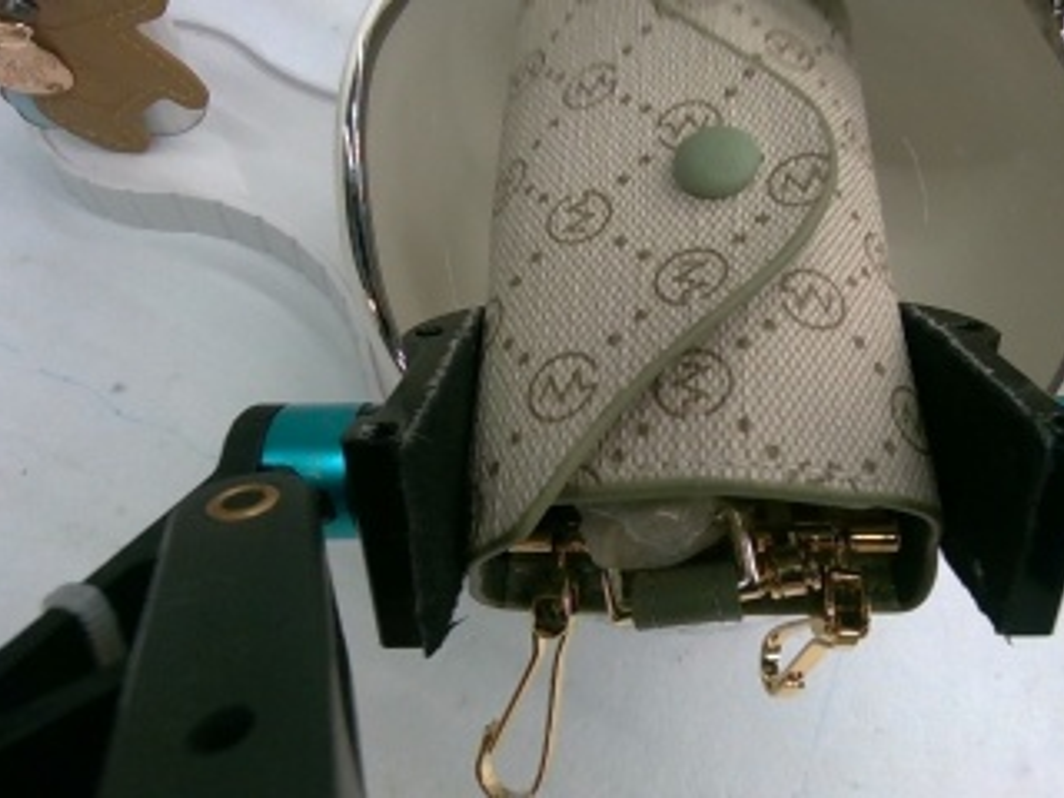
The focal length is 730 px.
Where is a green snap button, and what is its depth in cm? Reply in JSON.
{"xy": [719, 154], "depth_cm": 9.5}
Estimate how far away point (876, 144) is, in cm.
17.2
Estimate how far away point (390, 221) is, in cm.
11.4
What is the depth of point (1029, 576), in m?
0.080
